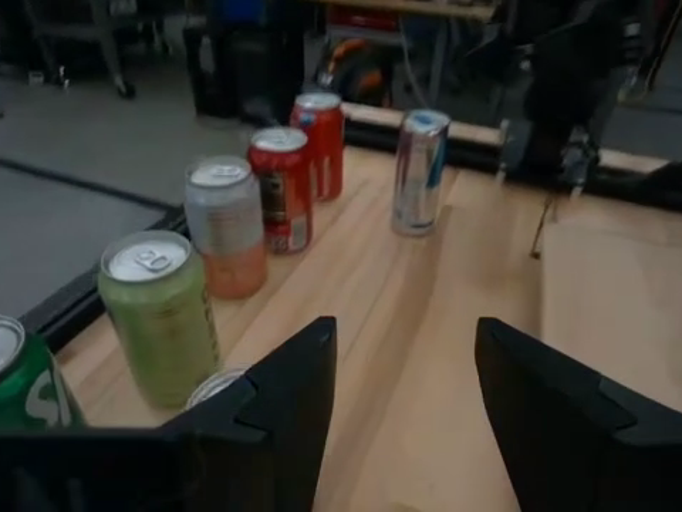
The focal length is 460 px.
Q1. If the gripper closed right now aiming at the red can near (277, 150), on which side of the red can near (277, 150), from the camera's view, would the gripper close, left or right?
A1. right

Q2. Suppose the red can near (277, 150) is to be moved into the silver can near (419, 147)'s column of the photo. Is the needed shift toward the left?
A2. no

